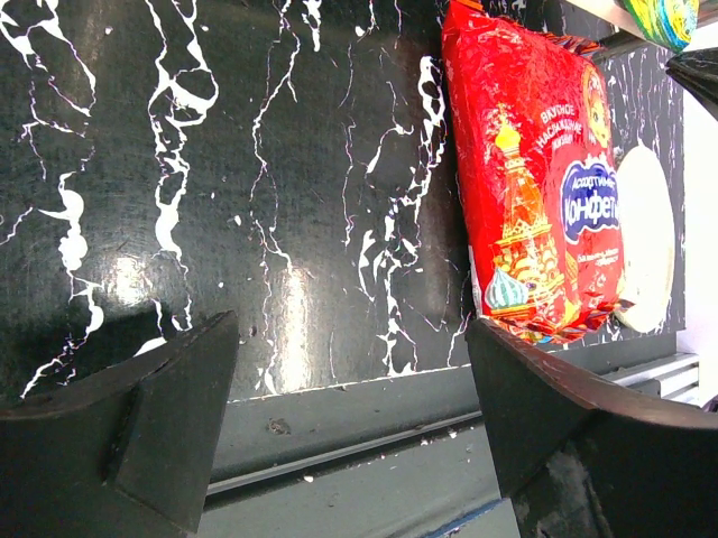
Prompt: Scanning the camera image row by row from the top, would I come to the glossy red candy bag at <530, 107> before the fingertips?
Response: yes

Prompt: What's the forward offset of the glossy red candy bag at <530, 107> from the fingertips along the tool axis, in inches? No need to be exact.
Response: approx. 7 inches

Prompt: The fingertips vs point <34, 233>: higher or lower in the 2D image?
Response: lower

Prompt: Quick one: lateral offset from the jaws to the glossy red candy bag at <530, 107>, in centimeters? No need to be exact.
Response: right: 11 centimeters

